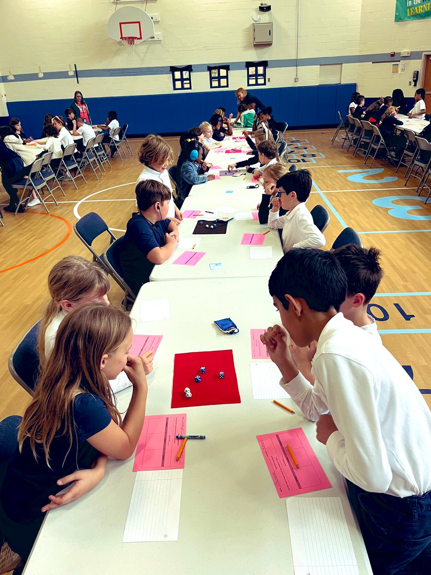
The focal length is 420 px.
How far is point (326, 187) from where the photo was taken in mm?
7656

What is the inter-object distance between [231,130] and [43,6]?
26.8ft

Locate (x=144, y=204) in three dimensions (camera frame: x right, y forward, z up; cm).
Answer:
(-52, 309, 61)

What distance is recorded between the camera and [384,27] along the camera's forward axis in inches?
480

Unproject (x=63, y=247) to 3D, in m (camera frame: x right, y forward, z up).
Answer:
(-2.06, 5.70, 0.54)

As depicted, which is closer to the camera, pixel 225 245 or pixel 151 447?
pixel 151 447

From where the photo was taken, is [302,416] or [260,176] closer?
[302,416]

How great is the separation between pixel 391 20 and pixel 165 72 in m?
6.81

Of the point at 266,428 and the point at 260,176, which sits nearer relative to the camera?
the point at 266,428

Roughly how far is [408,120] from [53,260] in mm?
8211

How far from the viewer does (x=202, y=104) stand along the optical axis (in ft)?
45.1

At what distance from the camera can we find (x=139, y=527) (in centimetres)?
124

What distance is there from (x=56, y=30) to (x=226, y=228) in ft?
42.3

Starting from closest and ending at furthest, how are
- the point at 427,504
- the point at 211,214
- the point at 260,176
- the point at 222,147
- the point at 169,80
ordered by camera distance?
the point at 427,504
the point at 211,214
the point at 260,176
the point at 222,147
the point at 169,80

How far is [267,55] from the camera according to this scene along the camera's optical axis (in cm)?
1307

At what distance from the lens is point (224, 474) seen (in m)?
1.38

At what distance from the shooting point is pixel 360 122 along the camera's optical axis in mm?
9586

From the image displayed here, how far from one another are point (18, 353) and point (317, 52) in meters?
14.0

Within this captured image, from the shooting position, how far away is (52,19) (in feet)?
42.0

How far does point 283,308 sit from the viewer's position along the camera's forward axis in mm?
1373

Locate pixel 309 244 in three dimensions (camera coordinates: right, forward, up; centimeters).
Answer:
(63, 285, 29)

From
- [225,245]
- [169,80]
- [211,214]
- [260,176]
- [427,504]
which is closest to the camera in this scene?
[427,504]

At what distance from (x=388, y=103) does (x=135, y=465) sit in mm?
10634
